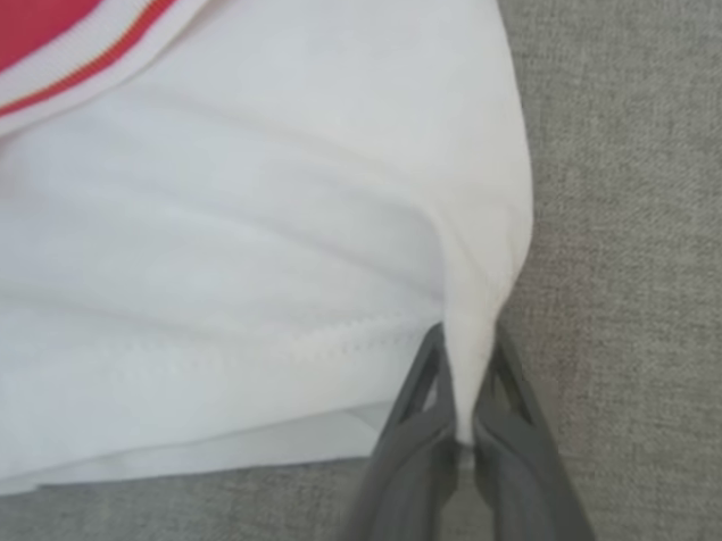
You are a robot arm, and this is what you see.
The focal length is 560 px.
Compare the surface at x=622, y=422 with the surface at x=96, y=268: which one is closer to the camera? The surface at x=622, y=422
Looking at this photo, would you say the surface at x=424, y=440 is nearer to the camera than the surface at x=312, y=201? Yes
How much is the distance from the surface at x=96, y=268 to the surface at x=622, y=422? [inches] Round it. About 4 in
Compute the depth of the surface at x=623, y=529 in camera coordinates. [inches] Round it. About 3 in
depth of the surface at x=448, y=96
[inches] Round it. About 4 in
